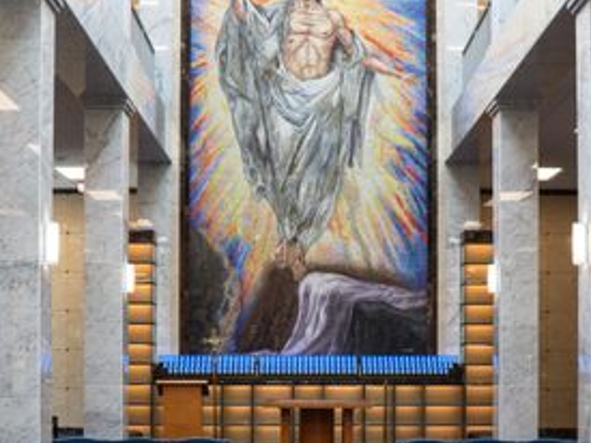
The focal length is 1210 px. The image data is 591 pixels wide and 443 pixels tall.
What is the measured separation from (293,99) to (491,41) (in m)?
5.72

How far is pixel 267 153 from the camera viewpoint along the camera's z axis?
22.1m

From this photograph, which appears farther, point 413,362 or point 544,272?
point 544,272

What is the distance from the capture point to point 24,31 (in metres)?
11.8

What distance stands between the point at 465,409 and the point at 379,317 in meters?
2.28

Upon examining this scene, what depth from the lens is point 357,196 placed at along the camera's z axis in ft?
72.3

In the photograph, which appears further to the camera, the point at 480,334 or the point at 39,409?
the point at 480,334

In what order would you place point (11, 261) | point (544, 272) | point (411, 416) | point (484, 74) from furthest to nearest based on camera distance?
1. point (544, 272)
2. point (411, 416)
3. point (484, 74)
4. point (11, 261)

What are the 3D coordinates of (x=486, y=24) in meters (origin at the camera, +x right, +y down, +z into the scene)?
(2.85, -2.92, 18.19)

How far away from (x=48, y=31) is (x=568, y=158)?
14108mm

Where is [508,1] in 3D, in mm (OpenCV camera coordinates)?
(2844, -2934, 16326)

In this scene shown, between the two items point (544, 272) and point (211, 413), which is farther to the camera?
point (544, 272)

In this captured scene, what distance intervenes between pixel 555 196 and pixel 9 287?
18056 millimetres

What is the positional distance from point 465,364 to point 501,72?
22.1ft

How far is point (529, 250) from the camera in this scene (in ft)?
53.8

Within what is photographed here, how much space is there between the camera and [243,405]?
21.1 meters

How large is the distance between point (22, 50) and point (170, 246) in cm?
1033

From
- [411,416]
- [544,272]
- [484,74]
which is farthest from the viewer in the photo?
[544,272]

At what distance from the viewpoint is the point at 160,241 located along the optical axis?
71.8 ft

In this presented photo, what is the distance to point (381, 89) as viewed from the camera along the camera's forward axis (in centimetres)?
2234

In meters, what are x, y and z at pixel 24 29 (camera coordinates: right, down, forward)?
(-2.61, -1.85, 11.85)

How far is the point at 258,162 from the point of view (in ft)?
72.7

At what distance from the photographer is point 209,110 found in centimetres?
2227
